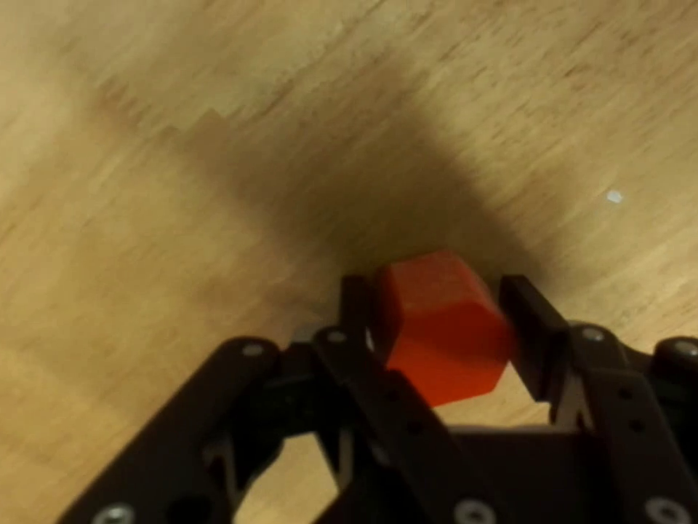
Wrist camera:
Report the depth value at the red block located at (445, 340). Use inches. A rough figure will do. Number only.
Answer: 6
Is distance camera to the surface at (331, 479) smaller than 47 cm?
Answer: yes
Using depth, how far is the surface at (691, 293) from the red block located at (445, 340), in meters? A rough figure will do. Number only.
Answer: 0.10
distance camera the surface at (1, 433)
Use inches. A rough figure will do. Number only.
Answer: 7
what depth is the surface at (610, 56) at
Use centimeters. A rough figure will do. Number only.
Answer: 14
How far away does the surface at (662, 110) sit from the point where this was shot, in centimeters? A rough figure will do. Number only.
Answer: 15
